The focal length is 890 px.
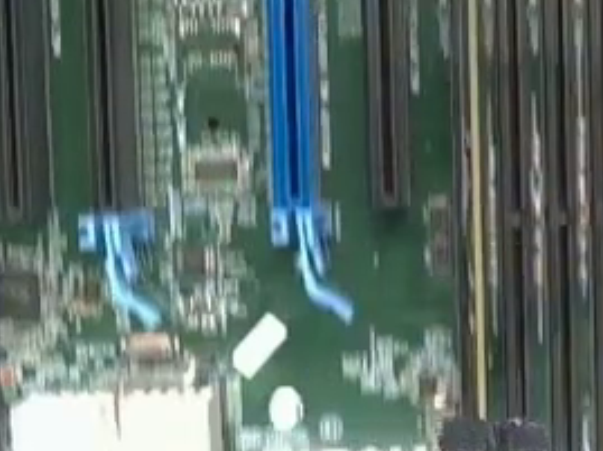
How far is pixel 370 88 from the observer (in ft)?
0.638

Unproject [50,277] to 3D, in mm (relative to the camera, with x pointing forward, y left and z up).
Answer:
(215, 56, -12)

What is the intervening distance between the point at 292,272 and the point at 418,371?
0.037 m

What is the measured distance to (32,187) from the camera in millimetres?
207

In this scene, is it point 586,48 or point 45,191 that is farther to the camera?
point 45,191

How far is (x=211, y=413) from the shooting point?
20.5 cm

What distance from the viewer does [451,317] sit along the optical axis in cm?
20.0

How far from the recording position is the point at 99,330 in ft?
0.702

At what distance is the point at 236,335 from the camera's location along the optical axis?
209mm

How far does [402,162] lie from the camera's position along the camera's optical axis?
19.6 centimetres

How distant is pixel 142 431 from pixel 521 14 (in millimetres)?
125

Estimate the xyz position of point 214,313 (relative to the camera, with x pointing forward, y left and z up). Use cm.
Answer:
(20.9, 1.9, -2.0)

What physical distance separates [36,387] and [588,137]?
13.8 cm

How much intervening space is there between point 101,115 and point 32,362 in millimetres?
60

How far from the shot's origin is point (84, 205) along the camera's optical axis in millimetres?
213

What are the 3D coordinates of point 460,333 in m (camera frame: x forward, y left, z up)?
(0.200, -0.036, -0.025)

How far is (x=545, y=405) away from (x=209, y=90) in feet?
0.342

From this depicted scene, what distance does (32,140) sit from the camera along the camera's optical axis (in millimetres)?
208

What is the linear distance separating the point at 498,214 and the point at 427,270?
0.021m
